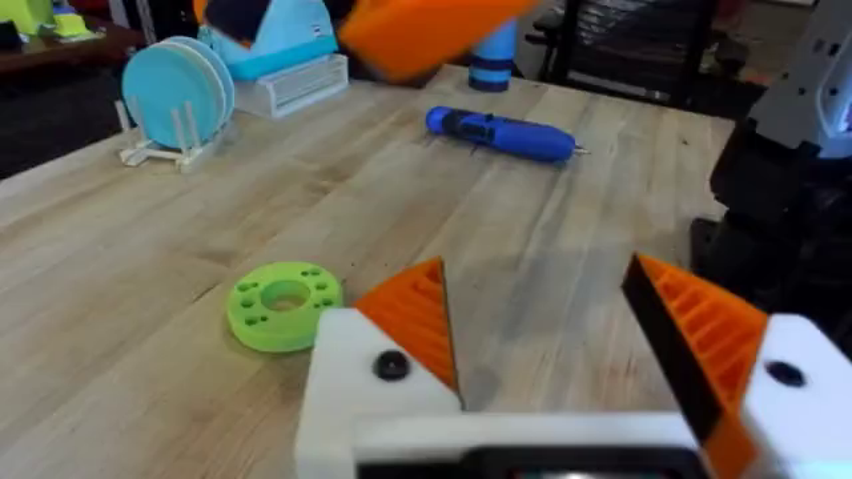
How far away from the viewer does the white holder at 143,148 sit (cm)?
I'd estimate 58.8 centimetres.
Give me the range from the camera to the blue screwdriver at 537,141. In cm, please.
Close to 64.1 centimetres.
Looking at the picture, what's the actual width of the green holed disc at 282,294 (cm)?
8.7 centimetres wide.
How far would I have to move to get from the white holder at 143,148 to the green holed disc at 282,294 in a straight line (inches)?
~12.8 inches
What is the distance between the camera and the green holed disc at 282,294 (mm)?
Around 411 millimetres.
